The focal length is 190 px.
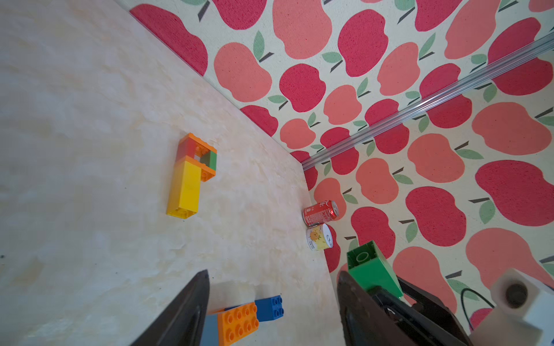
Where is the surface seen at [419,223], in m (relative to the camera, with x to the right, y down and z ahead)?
(0.504, 0.175, 0.665)

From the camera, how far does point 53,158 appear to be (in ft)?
0.681

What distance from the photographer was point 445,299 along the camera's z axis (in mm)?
570

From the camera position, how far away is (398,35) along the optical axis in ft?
1.855

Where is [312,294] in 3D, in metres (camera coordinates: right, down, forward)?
(0.111, 0.333, 0.548)

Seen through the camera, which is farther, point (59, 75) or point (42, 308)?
point (59, 75)

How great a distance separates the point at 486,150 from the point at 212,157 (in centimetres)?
85.8

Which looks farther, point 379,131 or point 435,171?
point 379,131

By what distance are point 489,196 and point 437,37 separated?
0.483 metres

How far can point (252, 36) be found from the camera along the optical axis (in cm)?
48.2

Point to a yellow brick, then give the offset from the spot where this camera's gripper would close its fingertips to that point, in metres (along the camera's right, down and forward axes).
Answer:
(184, 188), offset (-0.134, -0.024, 0.197)

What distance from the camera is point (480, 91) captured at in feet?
2.295

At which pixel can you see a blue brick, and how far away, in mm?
(269, 308), 340 mm

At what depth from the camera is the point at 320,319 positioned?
534 mm

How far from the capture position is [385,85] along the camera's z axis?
70.3cm

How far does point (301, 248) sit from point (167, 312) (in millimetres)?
580

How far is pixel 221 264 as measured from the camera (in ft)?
1.094

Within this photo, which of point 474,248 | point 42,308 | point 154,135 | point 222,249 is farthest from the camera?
point 474,248

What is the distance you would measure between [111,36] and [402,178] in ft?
2.981
